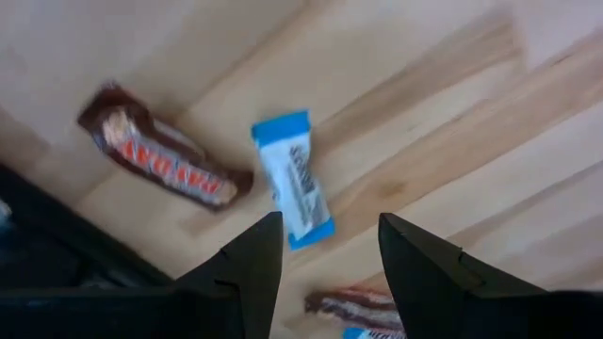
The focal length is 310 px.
From where the camera stands, is pixel (338, 203) or pixel (218, 277) closer?
pixel (218, 277)
I want to know how far pixel (537, 192) is from the camera. Measure in centimetres.
20.7
So how far away from us is pixel (48, 193) in this picture (centimetres)?
19.9
How much distance separates the camera from pixel (283, 121) (centimetres)?
17.2
How far is pixel (8, 139) from where the picture was taken (centimetres)?
17.9
Guess how far pixel (373, 181) is from the lens. Measure in centimetres.
20.0
Please estimate how far pixel (338, 203) lies from pixel (283, 121). Measure in centimetres.
7.2
Quick check: how far is pixel (537, 192) from pixel (218, 277) (centimetres)?
23.0
